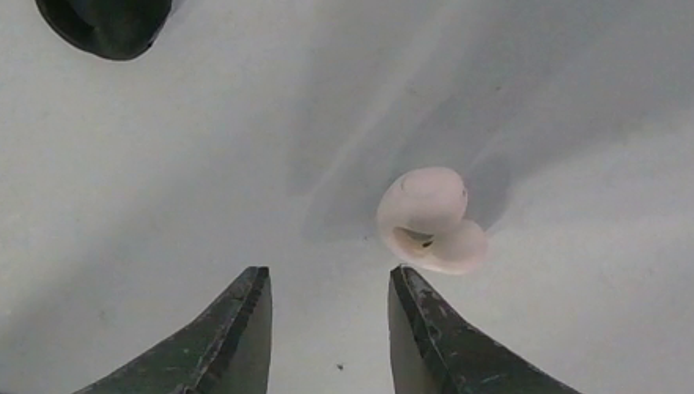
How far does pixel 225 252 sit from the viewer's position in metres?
0.162

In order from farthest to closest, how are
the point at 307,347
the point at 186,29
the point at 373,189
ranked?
the point at 307,347
the point at 373,189
the point at 186,29

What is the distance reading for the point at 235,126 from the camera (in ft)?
0.481

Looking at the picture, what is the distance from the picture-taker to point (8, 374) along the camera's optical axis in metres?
0.175

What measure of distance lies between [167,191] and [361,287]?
0.173ft

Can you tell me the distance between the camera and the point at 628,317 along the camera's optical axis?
0.588ft

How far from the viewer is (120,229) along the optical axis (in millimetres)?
156

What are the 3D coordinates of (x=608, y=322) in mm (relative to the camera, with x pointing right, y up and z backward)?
(69, -33, -179)

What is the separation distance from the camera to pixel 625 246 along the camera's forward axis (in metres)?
0.168

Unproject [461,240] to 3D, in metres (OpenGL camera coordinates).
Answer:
(0.027, -0.010, -0.159)

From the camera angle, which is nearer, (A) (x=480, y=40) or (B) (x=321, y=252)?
(A) (x=480, y=40)

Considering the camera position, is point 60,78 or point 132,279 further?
point 132,279

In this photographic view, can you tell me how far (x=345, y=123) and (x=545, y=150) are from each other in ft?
0.151

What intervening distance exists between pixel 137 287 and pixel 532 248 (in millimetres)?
97

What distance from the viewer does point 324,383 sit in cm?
18.3

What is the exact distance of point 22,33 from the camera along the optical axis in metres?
0.134

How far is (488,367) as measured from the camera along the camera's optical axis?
0.089 metres

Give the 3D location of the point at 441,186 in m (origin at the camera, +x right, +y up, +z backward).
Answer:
(0.021, 0.002, -0.155)

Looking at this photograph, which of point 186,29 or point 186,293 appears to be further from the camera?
point 186,293

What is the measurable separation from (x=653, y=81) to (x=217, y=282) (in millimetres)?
110

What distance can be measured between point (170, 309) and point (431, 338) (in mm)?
90

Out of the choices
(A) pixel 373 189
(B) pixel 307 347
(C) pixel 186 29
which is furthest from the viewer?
(B) pixel 307 347

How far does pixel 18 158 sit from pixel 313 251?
0.229 feet
